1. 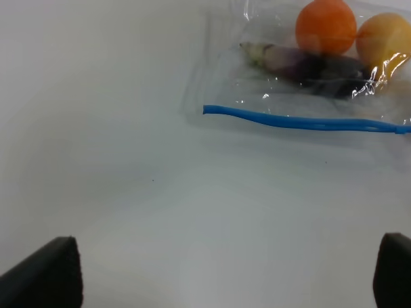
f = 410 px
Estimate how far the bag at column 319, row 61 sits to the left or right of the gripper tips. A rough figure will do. 5 inches to the right
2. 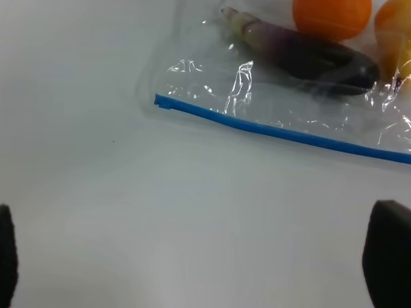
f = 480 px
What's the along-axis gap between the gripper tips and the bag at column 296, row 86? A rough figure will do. roughly 13 inches
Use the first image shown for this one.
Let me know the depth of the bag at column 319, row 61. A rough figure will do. roughly 20 inches
